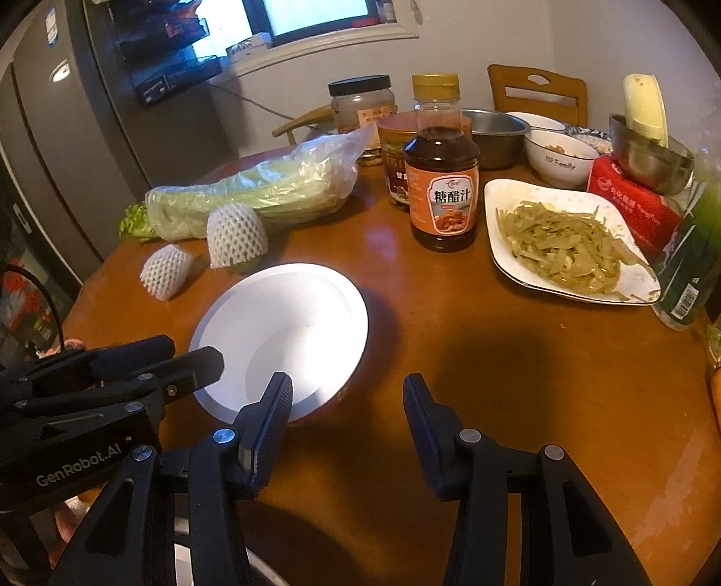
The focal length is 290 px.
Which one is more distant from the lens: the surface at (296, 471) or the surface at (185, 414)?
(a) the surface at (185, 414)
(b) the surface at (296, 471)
(a) the surface at (185, 414)
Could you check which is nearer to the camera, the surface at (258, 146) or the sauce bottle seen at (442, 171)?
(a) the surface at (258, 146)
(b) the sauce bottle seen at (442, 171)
(b) the sauce bottle seen at (442, 171)
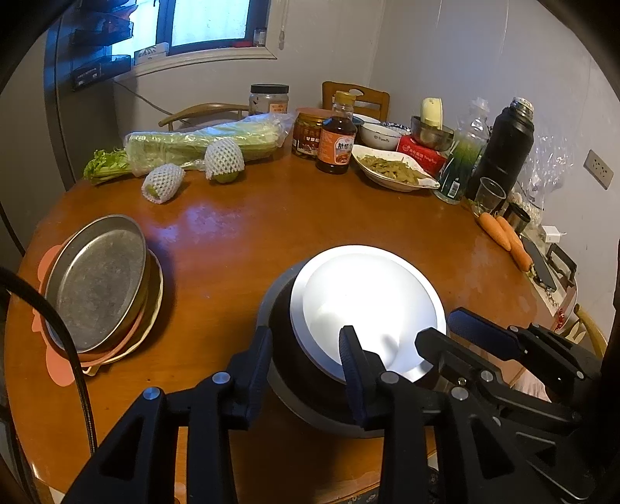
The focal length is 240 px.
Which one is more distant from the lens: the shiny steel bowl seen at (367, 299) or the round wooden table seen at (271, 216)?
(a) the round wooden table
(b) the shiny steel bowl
(a) the round wooden table
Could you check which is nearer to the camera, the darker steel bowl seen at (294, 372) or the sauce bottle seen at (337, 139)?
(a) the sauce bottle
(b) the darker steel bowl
(b) the darker steel bowl
